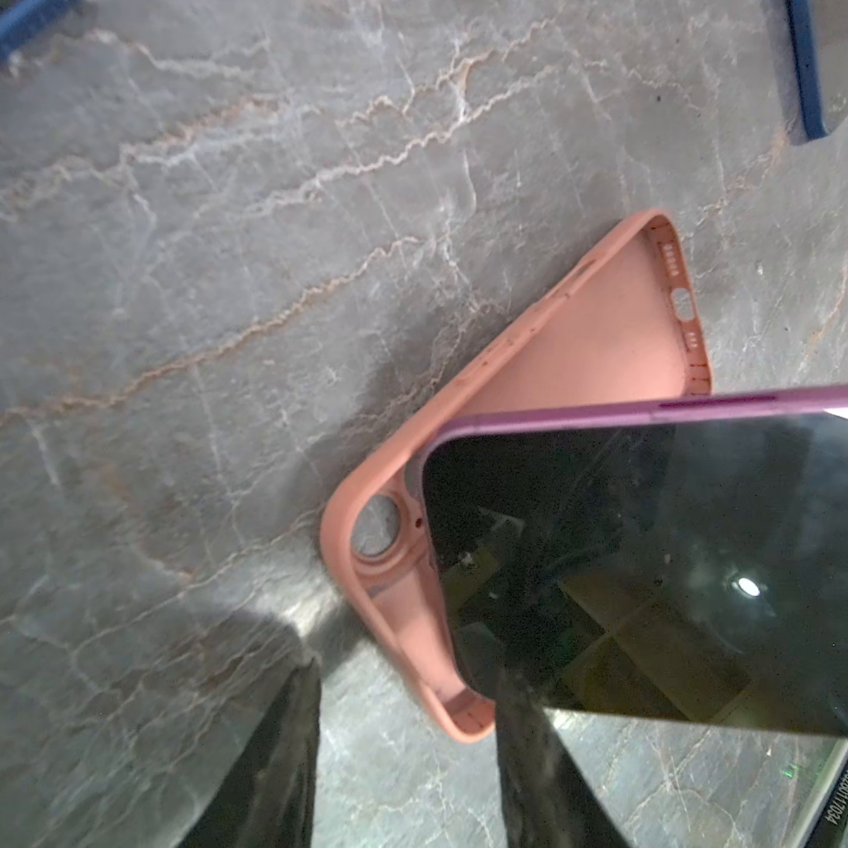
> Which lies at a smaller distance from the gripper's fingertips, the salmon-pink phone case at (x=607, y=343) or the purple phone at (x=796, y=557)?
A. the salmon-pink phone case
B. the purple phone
B. the purple phone
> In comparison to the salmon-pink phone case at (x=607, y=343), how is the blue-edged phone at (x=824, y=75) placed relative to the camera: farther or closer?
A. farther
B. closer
A. farther
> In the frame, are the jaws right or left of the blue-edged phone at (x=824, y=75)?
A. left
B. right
A. left
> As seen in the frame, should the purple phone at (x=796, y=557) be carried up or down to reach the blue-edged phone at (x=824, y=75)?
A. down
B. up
B. up
